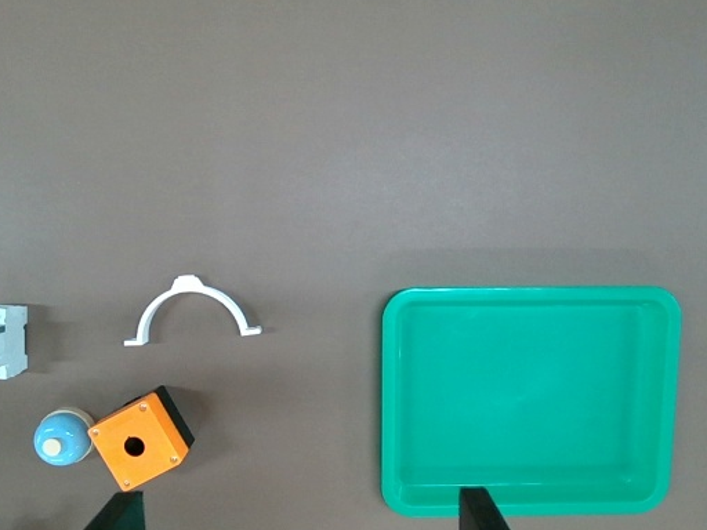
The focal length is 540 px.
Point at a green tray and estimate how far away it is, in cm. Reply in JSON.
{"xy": [532, 395], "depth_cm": 62.0}
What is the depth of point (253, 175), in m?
0.588
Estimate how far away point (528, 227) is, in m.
0.599
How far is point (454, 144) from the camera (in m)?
0.587
